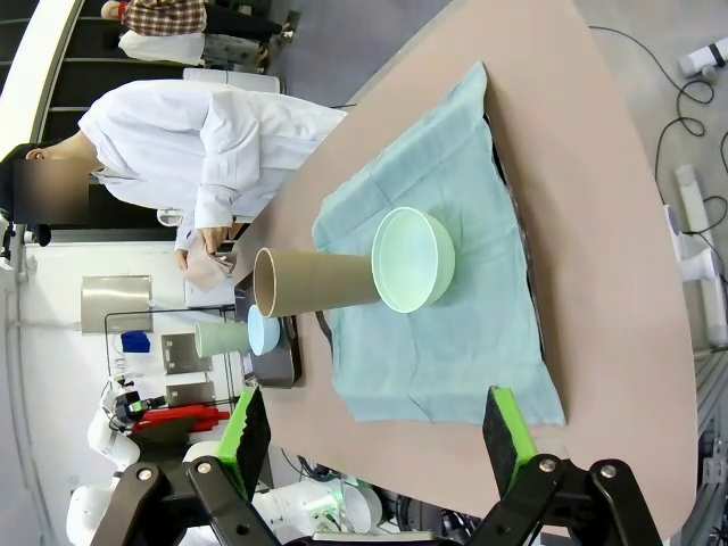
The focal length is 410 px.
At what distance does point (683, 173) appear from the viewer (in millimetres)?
868

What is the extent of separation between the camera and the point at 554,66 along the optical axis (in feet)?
1.065

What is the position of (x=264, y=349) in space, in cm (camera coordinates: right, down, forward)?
(-21.6, 14.6, 86.5)

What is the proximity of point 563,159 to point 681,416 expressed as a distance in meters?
0.243

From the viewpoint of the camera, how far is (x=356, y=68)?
2282 millimetres

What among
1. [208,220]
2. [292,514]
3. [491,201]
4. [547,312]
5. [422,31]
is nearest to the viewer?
[547,312]

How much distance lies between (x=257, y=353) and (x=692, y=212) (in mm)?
1177

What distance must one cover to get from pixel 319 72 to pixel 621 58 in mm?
2199

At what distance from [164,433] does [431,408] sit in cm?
407.2

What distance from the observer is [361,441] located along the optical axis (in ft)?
2.114

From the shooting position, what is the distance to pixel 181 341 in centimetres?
411.3

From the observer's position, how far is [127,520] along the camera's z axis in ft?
0.239

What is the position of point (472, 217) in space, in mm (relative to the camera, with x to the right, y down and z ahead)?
(112, -67, 418)

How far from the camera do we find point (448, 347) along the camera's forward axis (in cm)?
45.6

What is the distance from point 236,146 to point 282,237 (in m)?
0.225

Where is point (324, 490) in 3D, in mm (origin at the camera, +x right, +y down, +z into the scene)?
(-110, 571, 1029)

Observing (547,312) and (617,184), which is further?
(547,312)

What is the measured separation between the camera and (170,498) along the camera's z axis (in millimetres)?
88

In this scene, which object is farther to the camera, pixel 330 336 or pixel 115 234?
pixel 115 234

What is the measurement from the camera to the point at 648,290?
272 millimetres

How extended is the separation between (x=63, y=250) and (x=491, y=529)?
4891mm

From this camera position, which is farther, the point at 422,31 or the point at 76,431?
the point at 76,431

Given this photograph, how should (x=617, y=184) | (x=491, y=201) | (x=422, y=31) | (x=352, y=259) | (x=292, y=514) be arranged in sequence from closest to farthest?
(x=617, y=184) → (x=491, y=201) → (x=352, y=259) → (x=292, y=514) → (x=422, y=31)
